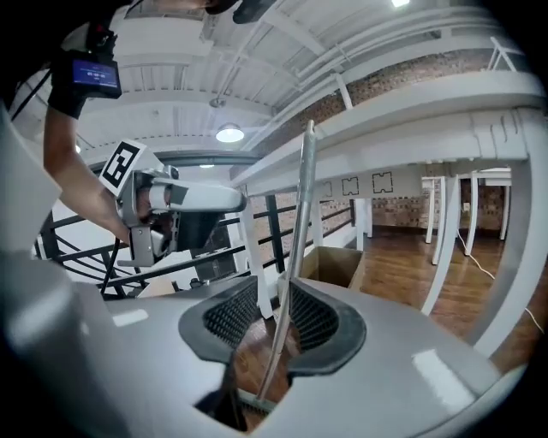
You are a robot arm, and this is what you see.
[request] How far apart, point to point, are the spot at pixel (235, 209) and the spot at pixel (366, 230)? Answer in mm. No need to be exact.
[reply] 1758
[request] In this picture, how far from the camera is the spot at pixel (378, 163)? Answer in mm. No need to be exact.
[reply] 121
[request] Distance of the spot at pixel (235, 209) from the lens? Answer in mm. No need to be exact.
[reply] 142
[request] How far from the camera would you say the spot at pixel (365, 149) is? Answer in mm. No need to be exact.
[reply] 129
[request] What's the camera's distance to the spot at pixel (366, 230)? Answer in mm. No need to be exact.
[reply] 1415
